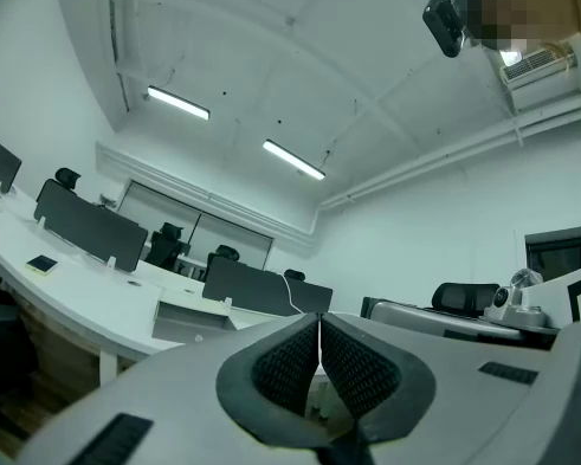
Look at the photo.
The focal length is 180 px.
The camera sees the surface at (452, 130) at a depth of 1700mm.
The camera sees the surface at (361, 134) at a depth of 2514mm.
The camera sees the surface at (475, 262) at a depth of 1330mm.
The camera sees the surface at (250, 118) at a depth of 2896mm.
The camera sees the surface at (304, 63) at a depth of 1662mm.
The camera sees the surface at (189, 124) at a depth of 3309mm.
